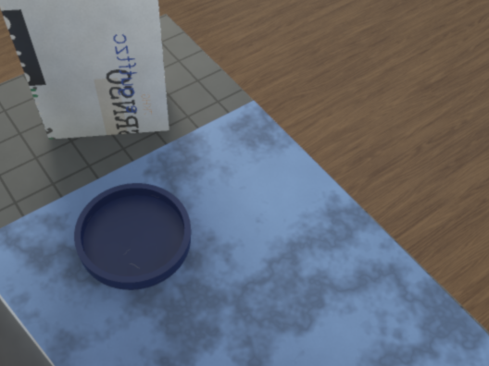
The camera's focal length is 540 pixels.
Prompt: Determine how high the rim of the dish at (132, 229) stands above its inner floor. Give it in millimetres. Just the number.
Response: 6

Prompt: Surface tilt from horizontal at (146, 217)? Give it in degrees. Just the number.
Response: 0

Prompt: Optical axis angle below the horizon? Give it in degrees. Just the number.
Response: 54

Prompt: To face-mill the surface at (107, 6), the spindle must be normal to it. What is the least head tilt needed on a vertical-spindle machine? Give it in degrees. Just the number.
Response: 90

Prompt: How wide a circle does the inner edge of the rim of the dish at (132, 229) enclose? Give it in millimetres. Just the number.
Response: 49

